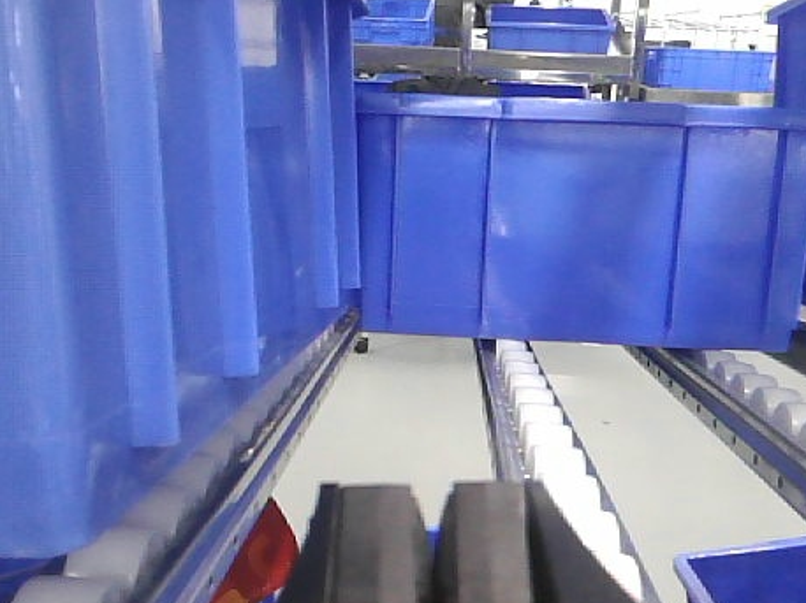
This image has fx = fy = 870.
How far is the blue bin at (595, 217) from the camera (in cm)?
61.7
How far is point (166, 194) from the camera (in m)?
0.25
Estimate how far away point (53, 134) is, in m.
0.20
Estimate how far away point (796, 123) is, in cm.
58.7
